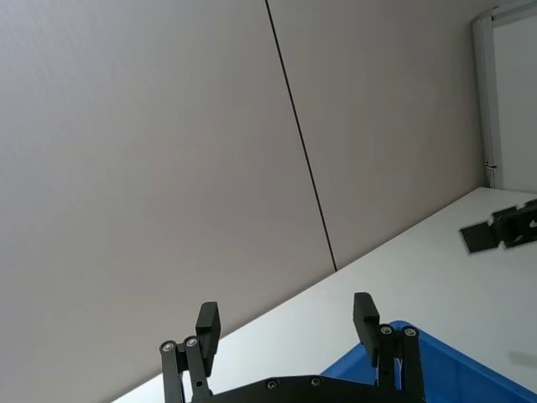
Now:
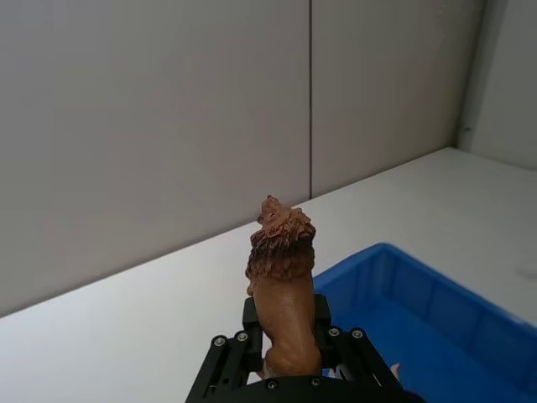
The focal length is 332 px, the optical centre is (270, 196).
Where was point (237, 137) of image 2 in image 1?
[245, 229]
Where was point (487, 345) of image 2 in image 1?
out of view
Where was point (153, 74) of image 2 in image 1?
[157, 193]
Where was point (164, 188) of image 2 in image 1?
[184, 290]
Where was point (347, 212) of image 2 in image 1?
[373, 282]
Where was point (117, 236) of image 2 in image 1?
[147, 343]
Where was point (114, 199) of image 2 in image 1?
[139, 309]
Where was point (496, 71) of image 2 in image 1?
[503, 107]
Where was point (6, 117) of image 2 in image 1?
[41, 257]
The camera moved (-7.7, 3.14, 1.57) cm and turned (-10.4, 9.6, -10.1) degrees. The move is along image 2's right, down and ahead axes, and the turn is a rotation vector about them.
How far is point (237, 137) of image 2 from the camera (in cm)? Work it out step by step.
Match in image 1: (245, 229)
Lens distortion: small
Without the rotation = (245, 229) rotated by (10.4, -9.6, 10.1) degrees = (188, 159)
Parallax in x = 188 − 237 = -49 px
Pixels from centre = 188 − 270 = -82 px
Depth = (focal length × move right − pixels from centre × move ahead) ÷ parallax = (332 × (-7.7) − (-82) × 1.57) ÷ (-49) = (-2556.4 − (-128.74)) ÷ (-49) = -2427.66 ÷ (-49) = 49.5 cm
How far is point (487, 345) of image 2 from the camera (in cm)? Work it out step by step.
Match in image 1: out of view, so can't triangulate
Estimated depth ≈ 30.5 cm
